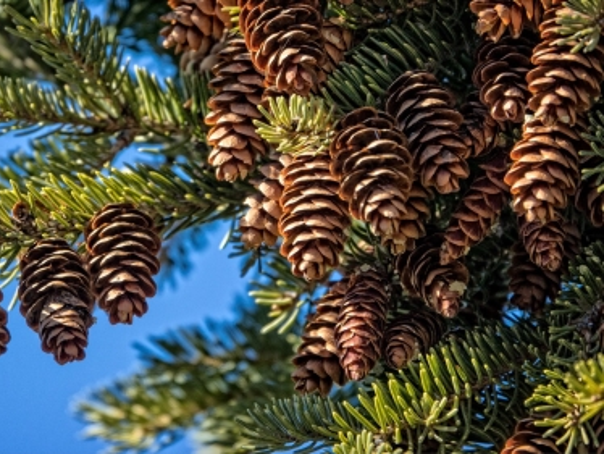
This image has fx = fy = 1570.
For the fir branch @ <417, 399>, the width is 3 cm.
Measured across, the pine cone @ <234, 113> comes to 2 cm.
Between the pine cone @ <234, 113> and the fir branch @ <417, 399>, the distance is 12 cm.
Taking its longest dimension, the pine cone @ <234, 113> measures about 5 cm.
